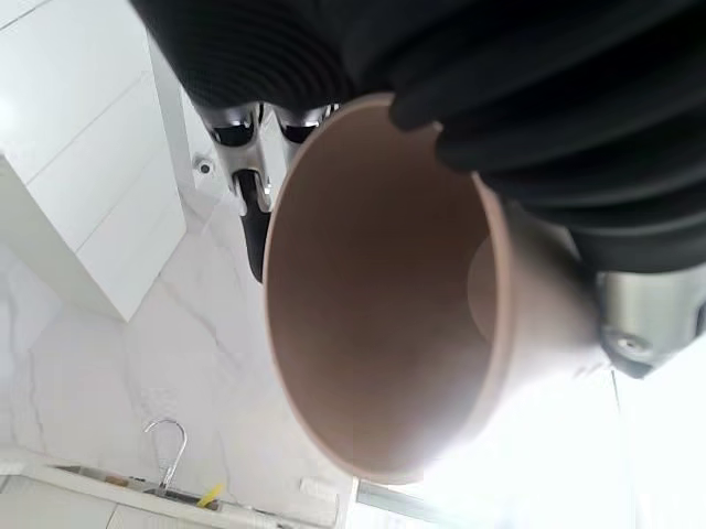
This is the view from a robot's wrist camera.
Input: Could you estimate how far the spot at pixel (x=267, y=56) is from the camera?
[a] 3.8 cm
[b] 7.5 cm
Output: [b]
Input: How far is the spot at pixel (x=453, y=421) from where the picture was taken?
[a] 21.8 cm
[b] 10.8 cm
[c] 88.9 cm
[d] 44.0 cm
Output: [b]
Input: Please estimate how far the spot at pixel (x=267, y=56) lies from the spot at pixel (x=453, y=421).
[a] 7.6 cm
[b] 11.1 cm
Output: [b]
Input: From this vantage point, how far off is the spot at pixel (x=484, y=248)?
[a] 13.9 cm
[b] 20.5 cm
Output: [a]
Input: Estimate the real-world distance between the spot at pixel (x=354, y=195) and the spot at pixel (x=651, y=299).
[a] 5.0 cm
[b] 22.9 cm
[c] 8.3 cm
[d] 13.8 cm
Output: [c]
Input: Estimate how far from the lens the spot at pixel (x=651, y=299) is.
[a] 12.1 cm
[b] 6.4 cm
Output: [b]
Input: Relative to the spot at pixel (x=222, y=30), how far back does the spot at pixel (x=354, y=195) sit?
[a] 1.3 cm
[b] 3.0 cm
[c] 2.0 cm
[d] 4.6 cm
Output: [d]
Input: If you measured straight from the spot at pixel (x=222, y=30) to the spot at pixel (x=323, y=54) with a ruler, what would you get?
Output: 2.1 cm
